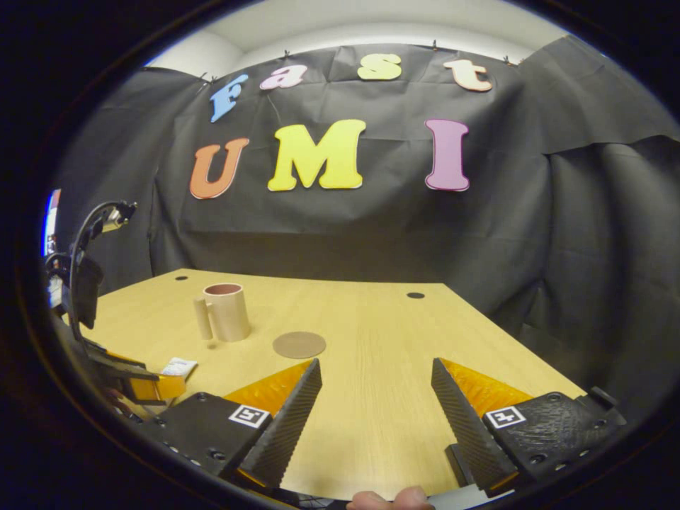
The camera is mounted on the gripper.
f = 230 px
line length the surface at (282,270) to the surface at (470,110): 39.4 in.
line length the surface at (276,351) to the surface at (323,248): 19.0 in.
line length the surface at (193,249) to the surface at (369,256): 29.5 in.
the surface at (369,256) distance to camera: 29.5 in.
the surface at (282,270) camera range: 32.1 in.
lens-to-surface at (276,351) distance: 13.4 in.
